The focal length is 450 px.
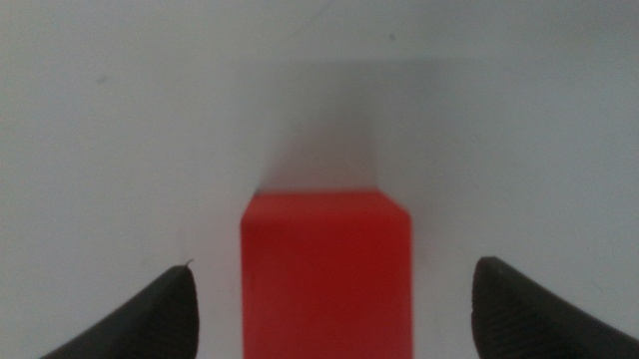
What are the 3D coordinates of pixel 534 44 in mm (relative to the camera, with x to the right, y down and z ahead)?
(86, -54, 180)

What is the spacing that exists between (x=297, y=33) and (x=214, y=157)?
0.186ft

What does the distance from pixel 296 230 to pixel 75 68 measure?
10.1 centimetres

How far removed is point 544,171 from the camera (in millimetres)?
185

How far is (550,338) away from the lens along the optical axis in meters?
0.084

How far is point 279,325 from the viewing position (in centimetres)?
15.0

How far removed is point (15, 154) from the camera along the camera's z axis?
166 mm

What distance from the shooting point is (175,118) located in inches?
6.71

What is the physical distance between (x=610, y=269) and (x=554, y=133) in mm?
63

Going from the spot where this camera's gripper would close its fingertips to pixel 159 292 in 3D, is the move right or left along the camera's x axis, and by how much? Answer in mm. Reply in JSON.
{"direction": "left", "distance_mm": 39}

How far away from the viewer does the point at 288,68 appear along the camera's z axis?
0.173 meters

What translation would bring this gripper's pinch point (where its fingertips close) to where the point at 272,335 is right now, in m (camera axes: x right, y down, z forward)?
(-0.020, 0.021, 0.031)

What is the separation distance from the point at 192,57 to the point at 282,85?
0.114 feet

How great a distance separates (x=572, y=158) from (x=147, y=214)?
17.1cm

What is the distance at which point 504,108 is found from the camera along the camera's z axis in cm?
18.2

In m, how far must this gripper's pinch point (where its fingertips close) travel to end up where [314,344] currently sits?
0.041

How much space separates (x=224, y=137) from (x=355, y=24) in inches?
2.62

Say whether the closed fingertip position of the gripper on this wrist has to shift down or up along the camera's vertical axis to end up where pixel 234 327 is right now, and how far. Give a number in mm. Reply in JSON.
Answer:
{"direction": "down", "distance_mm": 30}

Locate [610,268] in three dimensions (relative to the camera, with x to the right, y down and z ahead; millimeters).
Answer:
(122, 37, 190)

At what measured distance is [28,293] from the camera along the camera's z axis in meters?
0.172

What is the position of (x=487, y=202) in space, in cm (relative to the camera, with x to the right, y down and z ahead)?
(6.8, 0.9, 18.4)

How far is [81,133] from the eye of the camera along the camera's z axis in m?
0.168
